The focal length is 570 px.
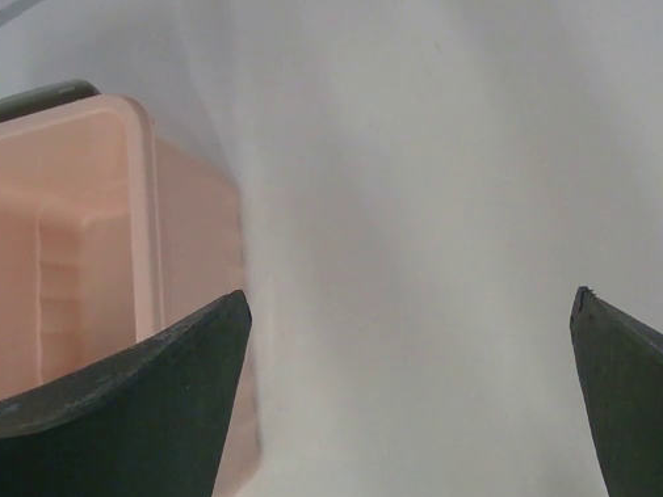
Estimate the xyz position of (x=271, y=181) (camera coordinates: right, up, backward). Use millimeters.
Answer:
(-48, 56, -481)

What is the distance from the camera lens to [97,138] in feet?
1.342

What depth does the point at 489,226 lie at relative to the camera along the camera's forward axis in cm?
40.3

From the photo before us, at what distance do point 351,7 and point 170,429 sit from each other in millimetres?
434

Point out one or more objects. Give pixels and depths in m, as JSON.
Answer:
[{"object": "bin", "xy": [105, 206], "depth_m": 0.533}]

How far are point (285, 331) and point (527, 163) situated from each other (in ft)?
0.748

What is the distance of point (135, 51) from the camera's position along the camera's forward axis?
0.554 metres

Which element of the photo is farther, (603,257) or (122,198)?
(122,198)

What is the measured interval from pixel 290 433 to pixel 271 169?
21.2 centimetres

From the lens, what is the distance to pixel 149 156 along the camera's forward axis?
366mm

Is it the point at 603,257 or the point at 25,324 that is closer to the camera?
the point at 603,257

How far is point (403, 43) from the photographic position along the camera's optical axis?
1.467ft

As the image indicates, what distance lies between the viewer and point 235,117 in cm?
50.2

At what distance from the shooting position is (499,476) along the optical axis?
0.383 metres

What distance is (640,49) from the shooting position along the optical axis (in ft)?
1.224

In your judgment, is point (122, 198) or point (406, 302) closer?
point (406, 302)

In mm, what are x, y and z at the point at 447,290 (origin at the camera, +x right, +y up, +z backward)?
(86, -31, -411)

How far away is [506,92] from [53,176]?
35.4 cm
